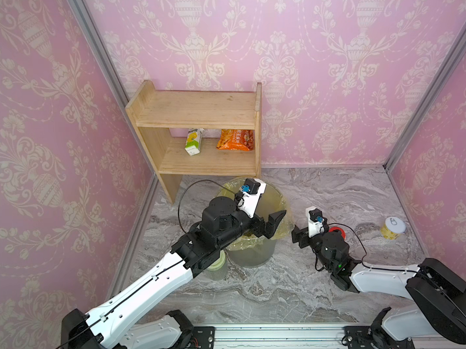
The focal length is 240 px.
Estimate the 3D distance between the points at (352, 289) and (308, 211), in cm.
23.9
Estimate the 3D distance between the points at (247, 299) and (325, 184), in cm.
63.0
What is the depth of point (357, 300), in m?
0.829
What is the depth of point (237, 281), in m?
0.872
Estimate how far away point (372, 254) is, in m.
0.929
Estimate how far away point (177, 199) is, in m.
1.108
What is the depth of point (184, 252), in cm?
50.5
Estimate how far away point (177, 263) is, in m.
0.485
